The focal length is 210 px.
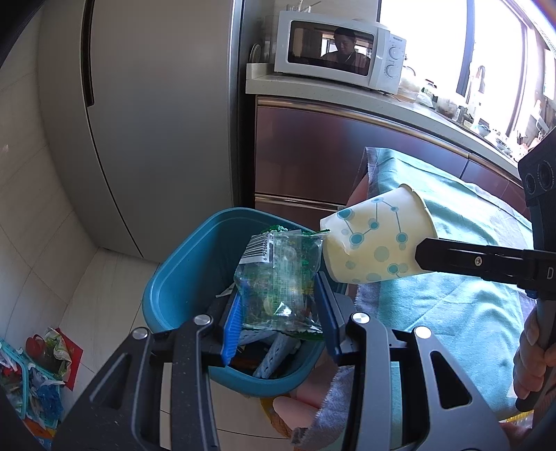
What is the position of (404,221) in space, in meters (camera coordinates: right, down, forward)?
(0.081, -0.001, 0.123)

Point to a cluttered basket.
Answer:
(21, 378)

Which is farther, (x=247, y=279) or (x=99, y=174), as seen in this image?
(x=99, y=174)

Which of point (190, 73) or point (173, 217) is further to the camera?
point (173, 217)

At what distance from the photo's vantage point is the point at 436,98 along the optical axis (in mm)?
779

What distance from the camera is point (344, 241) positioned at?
0.139 meters

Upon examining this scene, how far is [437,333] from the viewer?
0.402 ft

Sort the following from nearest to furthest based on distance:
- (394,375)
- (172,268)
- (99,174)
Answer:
(394,375) → (172,268) → (99,174)

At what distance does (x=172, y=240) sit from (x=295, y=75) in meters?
0.795

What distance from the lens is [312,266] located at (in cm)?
12.1

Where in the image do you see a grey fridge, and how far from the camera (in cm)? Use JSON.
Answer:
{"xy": [156, 103], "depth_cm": 42.7}

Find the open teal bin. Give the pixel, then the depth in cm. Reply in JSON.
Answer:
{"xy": [173, 277], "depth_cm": 22.6}

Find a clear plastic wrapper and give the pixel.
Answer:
(278, 284)

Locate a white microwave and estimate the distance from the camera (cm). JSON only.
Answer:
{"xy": [341, 52], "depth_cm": 52.0}

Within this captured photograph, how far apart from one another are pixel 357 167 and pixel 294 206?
25.0 cm

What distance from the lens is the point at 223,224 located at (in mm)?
289

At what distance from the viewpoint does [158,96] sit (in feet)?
1.360

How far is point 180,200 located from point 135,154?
0.722ft

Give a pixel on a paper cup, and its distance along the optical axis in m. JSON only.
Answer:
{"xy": [376, 238], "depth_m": 0.129}

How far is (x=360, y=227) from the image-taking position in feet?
0.456

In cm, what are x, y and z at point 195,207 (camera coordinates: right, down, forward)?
(-27.7, -5.2, 66.3)

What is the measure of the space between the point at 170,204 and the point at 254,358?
22.45 inches

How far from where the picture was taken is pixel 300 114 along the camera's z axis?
0.521 meters
